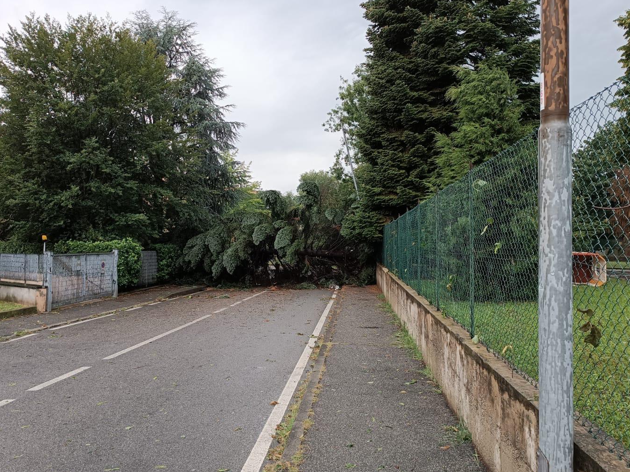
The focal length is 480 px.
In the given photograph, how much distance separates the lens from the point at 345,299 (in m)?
16.7

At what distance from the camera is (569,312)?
2518 millimetres

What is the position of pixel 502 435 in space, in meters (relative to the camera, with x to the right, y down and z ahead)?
(1.30, 1.39, 3.38)

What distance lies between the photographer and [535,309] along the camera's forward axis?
402cm

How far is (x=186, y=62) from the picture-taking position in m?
30.4

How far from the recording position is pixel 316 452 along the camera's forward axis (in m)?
4.10

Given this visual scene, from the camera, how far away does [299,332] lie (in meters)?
10.2

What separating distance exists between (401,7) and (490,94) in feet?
35.2

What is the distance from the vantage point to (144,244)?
2339cm

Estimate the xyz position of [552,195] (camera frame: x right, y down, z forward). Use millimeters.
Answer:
(1262, -215, 2553)

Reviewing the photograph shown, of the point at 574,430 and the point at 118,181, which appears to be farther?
the point at 118,181

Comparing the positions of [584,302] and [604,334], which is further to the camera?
[604,334]

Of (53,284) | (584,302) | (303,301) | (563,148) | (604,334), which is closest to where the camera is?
(563,148)

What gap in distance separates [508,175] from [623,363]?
10.1 feet

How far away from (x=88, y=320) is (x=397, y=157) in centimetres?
1314

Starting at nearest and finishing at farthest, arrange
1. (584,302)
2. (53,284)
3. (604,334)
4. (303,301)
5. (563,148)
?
(563,148) → (584,302) → (604,334) → (53,284) → (303,301)

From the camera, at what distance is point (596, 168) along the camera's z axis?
2615mm

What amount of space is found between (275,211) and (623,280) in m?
20.3

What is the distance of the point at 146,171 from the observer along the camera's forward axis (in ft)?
72.9

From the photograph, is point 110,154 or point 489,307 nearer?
point 489,307

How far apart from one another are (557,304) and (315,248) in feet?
65.7

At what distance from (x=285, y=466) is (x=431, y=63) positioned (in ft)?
58.0

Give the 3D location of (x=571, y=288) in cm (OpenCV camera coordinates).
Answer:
(133, 27, 251)
